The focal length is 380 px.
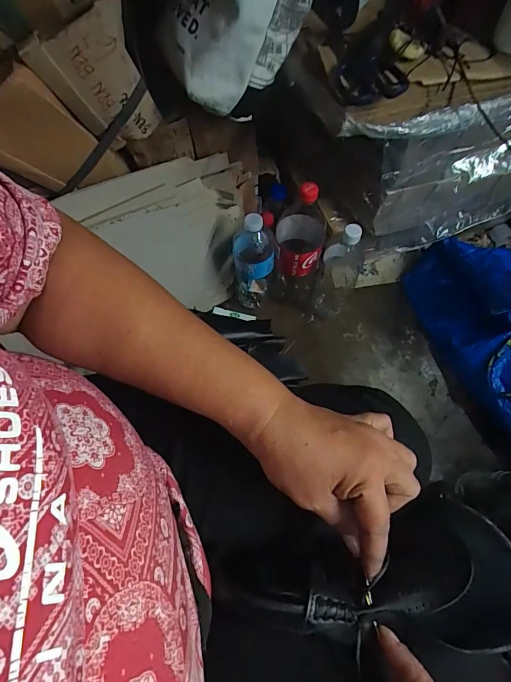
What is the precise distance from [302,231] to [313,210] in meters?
0.059

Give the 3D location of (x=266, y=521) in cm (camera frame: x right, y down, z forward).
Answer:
(0.9, 14.5, 31.0)

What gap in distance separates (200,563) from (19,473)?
17.6 cm

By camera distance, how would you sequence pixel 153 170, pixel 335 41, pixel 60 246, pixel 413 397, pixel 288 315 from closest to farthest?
pixel 60 246 → pixel 335 41 → pixel 153 170 → pixel 413 397 → pixel 288 315

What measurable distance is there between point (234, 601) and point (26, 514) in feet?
0.631

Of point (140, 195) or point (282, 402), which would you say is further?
point (140, 195)

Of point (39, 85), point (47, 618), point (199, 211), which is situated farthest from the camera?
point (199, 211)

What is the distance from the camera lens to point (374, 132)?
20.31 inches

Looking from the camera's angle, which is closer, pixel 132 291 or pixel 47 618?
pixel 47 618

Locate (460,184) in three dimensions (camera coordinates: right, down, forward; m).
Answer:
(0.331, -0.253, 0.621)

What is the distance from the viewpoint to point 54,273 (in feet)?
0.801

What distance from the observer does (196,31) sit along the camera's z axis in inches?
20.18

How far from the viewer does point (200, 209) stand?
28.37 inches

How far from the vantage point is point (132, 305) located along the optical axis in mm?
255

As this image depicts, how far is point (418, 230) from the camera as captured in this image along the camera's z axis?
0.761 metres

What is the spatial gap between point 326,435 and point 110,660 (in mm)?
158

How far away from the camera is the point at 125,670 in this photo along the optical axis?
0.526ft

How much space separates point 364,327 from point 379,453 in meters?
0.648

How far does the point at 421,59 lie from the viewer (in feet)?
1.635

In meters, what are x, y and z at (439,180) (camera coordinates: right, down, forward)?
(0.299, -0.260, 0.624)

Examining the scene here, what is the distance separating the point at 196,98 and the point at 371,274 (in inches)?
22.50

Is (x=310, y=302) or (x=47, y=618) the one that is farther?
(x=310, y=302)

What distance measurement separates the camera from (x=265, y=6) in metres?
0.470
